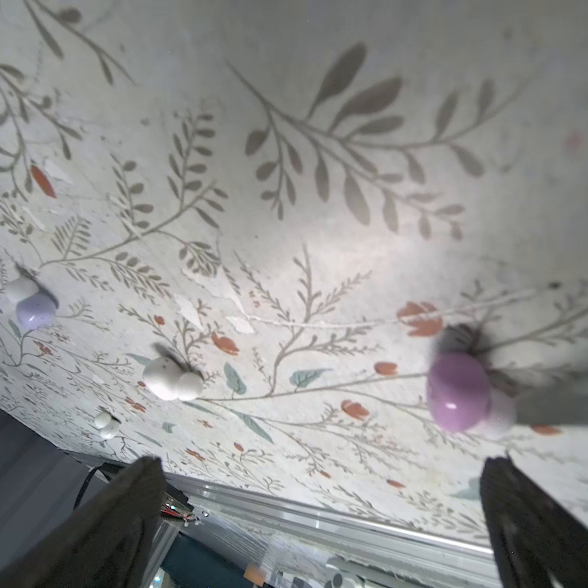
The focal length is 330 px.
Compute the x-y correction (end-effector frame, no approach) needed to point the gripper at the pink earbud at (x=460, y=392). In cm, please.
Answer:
3.3 cm to the right and 3.0 cm up.
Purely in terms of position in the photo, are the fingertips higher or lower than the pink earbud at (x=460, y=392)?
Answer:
Lower.
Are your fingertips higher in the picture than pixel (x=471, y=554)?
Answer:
Yes.
